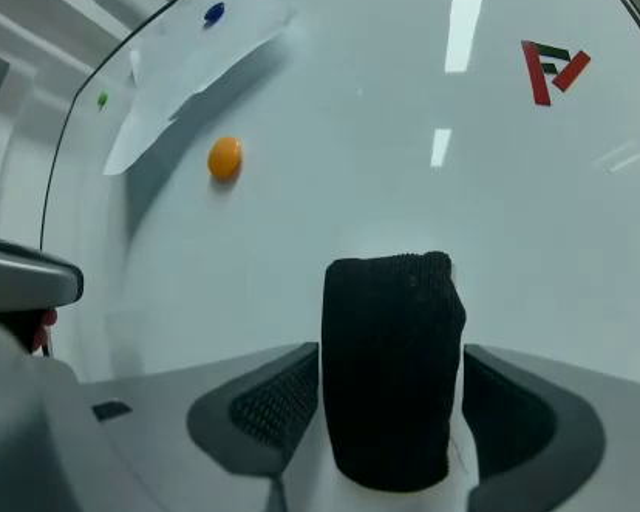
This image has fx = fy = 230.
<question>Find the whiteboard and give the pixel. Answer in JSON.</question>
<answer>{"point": [504, 215]}</answer>
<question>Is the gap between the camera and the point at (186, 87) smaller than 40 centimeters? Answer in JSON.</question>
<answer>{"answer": true}</answer>
